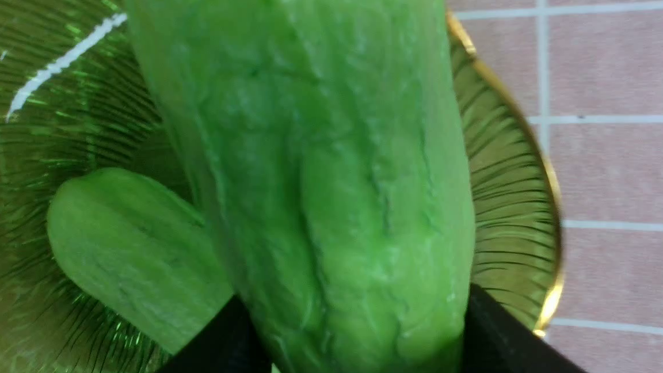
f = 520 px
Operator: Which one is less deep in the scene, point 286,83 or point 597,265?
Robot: point 286,83
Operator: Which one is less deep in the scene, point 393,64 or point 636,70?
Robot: point 393,64
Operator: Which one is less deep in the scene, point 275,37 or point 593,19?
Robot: point 275,37
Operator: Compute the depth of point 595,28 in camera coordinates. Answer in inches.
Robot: 7.8 in
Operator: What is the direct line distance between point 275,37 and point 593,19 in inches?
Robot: 6.8 in
